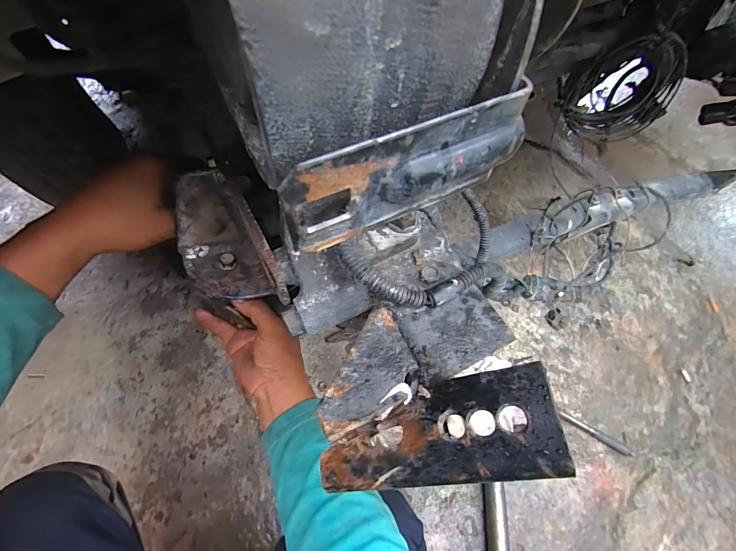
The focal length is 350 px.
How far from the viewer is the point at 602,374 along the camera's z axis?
707mm

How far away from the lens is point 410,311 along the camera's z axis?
22.2cm

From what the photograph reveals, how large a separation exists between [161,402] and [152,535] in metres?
0.220

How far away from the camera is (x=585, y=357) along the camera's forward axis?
726 mm

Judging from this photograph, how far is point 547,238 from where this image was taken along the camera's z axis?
1.350ft

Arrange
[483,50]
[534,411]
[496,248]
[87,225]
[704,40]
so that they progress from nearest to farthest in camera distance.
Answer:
1. [483,50]
2. [534,411]
3. [87,225]
4. [496,248]
5. [704,40]

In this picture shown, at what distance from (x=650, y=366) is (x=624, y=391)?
3.60 inches

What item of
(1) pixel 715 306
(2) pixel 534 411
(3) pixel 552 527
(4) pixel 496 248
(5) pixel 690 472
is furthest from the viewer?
(1) pixel 715 306

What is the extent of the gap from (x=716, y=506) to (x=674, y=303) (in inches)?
15.44

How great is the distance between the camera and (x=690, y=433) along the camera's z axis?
68.6 cm

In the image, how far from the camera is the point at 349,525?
0.292 m

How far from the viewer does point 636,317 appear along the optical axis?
76.6cm

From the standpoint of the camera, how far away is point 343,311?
240mm

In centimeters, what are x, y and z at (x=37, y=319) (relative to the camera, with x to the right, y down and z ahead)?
(-25.0, 3.4, 26.3)

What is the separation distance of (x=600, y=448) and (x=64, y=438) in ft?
3.283

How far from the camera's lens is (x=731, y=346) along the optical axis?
2.500ft

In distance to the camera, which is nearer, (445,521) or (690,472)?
(445,521)

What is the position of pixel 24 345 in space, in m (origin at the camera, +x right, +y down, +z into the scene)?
(-0.258, 0.052, 0.261)

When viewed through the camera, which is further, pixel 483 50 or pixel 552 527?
pixel 552 527

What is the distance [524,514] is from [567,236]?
46.8 centimetres

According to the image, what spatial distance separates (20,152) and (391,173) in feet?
2.784

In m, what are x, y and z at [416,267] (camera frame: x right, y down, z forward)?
(0.033, -0.005, 0.237)

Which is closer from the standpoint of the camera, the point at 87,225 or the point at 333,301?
the point at 333,301
